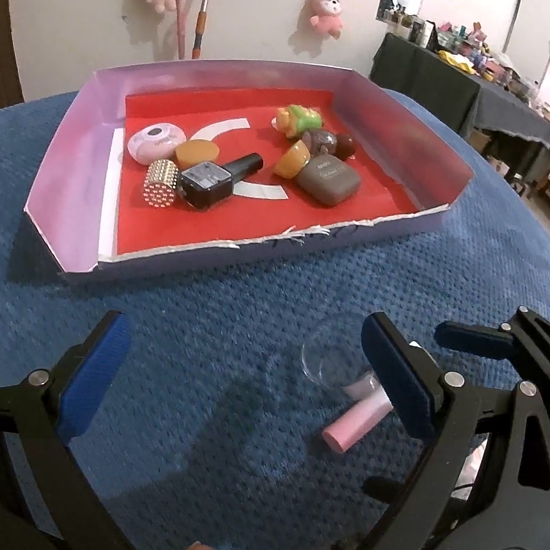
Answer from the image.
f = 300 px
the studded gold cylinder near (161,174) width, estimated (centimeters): 2.3
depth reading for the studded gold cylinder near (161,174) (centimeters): 21.5
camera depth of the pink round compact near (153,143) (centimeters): 24.4
